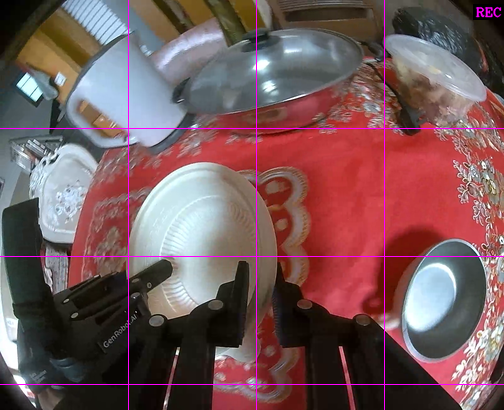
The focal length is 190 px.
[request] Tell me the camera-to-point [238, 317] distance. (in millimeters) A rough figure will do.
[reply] 75 mm.
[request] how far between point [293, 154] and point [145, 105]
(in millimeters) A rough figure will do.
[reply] 269 mm.
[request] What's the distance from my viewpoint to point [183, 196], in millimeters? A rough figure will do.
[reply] 169 mm.
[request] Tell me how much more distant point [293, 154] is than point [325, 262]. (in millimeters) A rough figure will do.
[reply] 53 mm.
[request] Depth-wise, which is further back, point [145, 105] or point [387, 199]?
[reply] Point [145, 105].
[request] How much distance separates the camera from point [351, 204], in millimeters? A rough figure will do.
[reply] 186 mm.
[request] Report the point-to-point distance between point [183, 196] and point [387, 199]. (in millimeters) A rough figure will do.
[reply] 205 mm.
